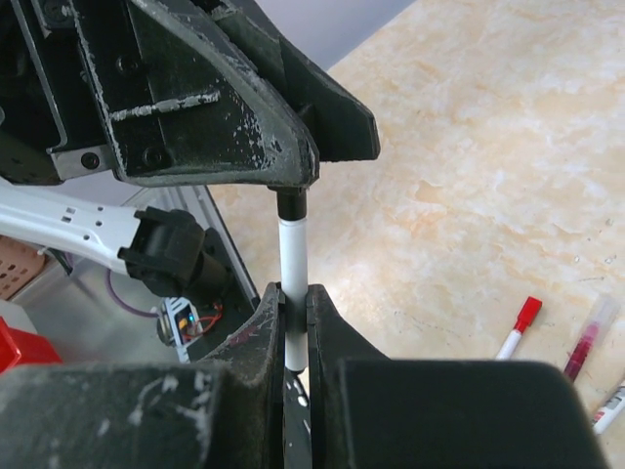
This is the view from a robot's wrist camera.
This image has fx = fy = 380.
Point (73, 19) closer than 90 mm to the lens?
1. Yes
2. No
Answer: 2
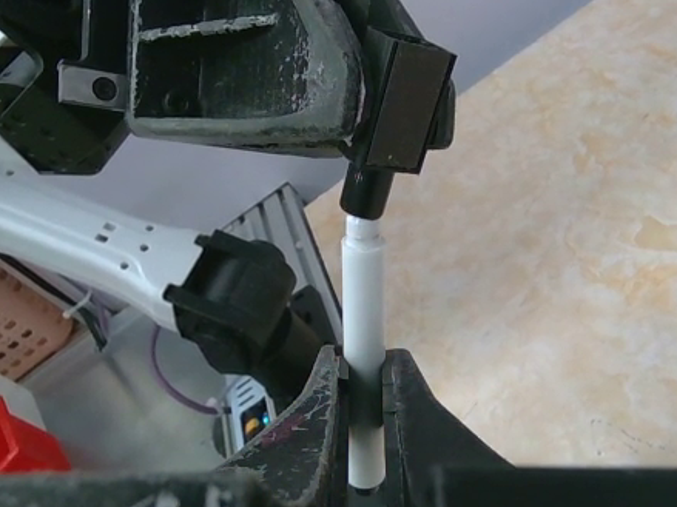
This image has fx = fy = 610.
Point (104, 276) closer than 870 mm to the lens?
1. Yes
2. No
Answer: 1
